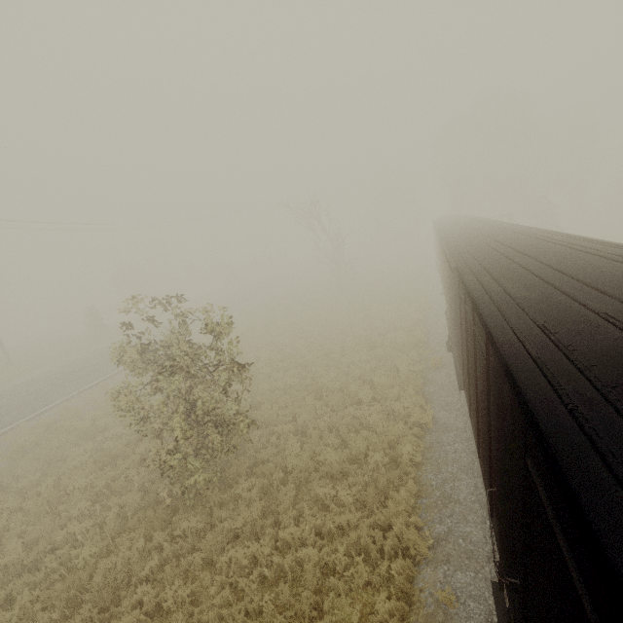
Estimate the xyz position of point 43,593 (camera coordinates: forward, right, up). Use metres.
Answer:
(7.00, -6.03, -6.34)

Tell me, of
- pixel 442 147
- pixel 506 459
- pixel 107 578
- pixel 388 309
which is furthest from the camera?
pixel 442 147

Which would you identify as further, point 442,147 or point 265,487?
point 442,147

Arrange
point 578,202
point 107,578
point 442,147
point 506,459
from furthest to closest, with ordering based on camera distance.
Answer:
1. point 578,202
2. point 442,147
3. point 107,578
4. point 506,459

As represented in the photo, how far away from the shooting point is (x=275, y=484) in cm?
888

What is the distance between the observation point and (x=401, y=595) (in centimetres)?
598

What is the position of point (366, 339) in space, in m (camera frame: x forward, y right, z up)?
(17.45, 3.08, -1.55)

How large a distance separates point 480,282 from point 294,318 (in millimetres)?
19294

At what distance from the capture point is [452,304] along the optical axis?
11242 millimetres

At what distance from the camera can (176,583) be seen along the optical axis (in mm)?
6520

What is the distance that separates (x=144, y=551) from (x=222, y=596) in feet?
7.20

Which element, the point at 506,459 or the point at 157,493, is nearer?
the point at 506,459

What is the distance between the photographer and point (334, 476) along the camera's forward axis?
862cm

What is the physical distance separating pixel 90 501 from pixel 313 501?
6701 millimetres

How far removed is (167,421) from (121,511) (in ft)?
9.65

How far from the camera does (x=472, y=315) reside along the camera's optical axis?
5.49m

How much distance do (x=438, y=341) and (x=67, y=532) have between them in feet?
50.9

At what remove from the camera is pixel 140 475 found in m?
10.1

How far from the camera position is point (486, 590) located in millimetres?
5418

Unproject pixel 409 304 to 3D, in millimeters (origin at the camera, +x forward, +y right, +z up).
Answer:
(23578, 7405, 553)

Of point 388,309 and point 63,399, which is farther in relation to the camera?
point 388,309
